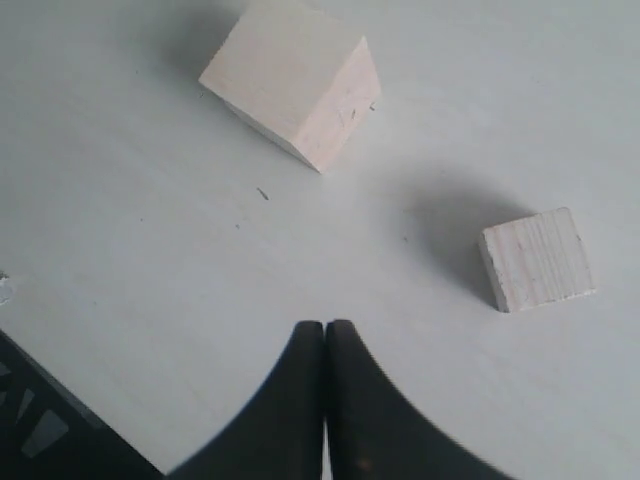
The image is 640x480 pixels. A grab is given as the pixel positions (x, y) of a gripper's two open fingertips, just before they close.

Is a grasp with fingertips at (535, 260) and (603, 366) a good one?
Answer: No

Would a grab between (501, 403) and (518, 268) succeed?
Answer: No

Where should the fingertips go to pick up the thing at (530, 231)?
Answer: [[473, 278], [591, 247]]

